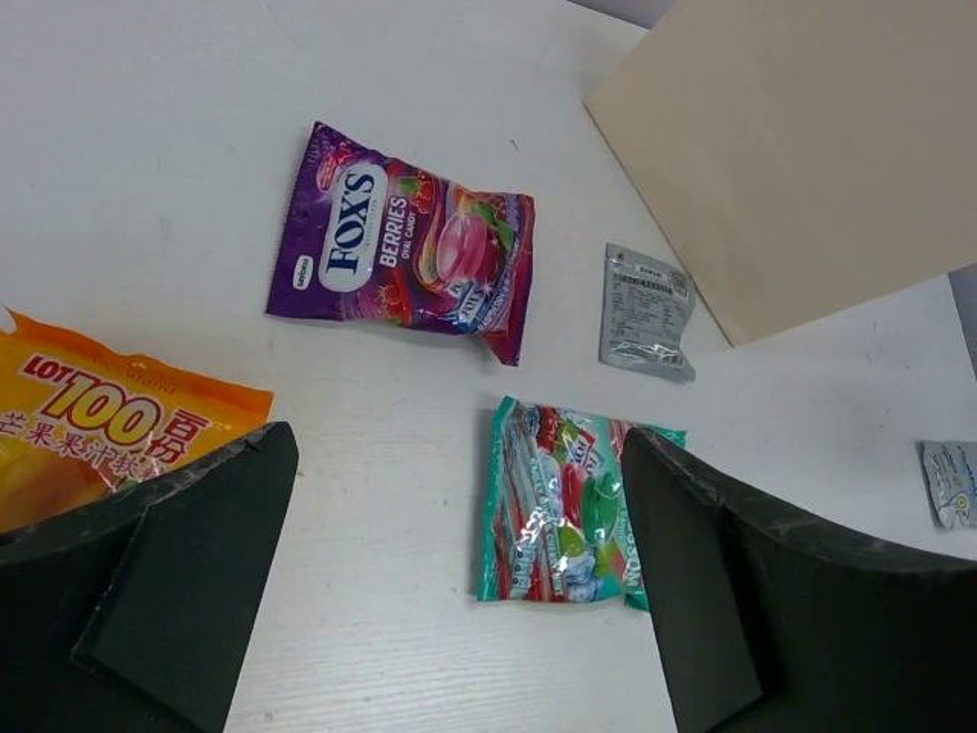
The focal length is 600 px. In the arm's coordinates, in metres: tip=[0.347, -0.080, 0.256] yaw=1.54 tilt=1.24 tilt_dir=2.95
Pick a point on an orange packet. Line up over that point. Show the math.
Orange packet: pixel (96, 420)
Where the gripper would land: (298, 515)
Error right in the image ≈ -0.103 m
Error up in the image ≈ 0.031 m
Image right, in the arm's axes = (cos(yaw), sin(yaw)) = (cos(1.54), sin(1.54)) = (0.031, 1.000)
Image up, in the arm's axes = (-sin(yaw), cos(yaw)) = (-1.000, 0.031)
Move = error right × image right + error up × image up = -0.103 × (0.031, 1.000) + 0.031 × (-1.000, 0.031) = (-0.034, -0.102) m
New position = tip + move = (0.347, -0.080) + (-0.034, -0.102) = (0.313, -0.182) m
Length of the move = √((-0.034)² + (-0.102)²) = 0.108 m
Lined up already (within 0.02 m)? 0.108 ≥ 0.02, so no
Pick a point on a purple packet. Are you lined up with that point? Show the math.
Purple packet: pixel (391, 243)
Where the gripper would land: (298, 515)
Error right in the image ≈ 0.037 m
Error up in the image ≈ 0.174 m
Image right, in the arm's axes = (cos(yaw), sin(yaw)) = (cos(1.54), sin(1.54)) = (0.031, 1.000)
Image up, in the arm's axes = (-sin(yaw), cos(yaw)) = (-1.000, 0.031)
Move = error right × image right + error up × image up = 0.037 × (0.031, 1.000) + 0.174 × (-1.000, 0.031) = (-0.173, 0.042) m
New position = tip + move = (0.347, -0.080) + (-0.173, 0.042) = (0.174, -0.038) m
Length of the move = √((-0.173)² + 0.042²) = 0.178 m
Lined up (within 0.02 m)? 0.178 ≥ 0.02, so no
